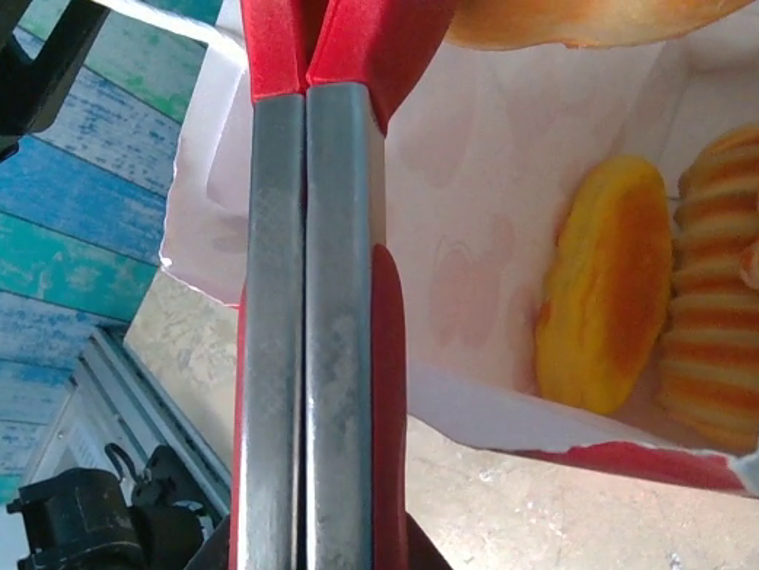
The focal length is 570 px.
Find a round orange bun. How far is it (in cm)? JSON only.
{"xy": [608, 283], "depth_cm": 25.9}
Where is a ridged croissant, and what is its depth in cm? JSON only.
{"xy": [717, 290], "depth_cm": 24.0}
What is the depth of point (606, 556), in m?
0.29
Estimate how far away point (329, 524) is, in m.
0.06
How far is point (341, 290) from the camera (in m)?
0.07
